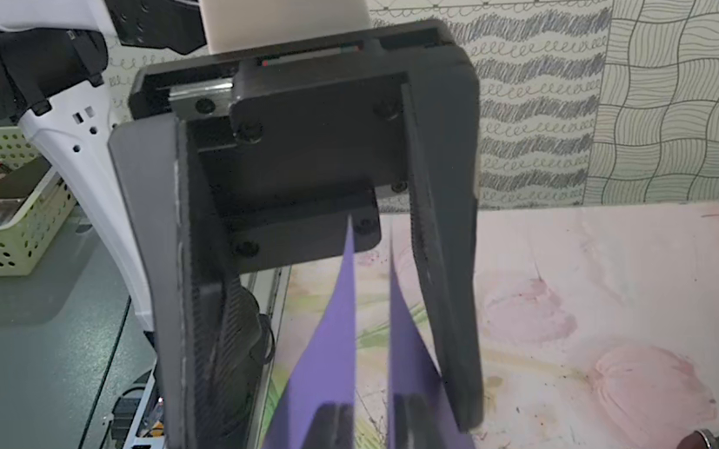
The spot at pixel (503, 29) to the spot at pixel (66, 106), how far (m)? Somewhere around 0.480 m.
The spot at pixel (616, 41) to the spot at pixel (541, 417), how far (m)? Somewhere around 0.405 m.
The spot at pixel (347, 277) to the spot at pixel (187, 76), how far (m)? Somewhere around 0.094 m.
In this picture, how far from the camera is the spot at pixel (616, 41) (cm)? The spot at pixel (616, 41) sits about 67.9 cm away.
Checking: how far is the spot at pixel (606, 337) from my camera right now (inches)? Maybe 25.4 in.
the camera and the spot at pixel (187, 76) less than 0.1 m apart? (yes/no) No
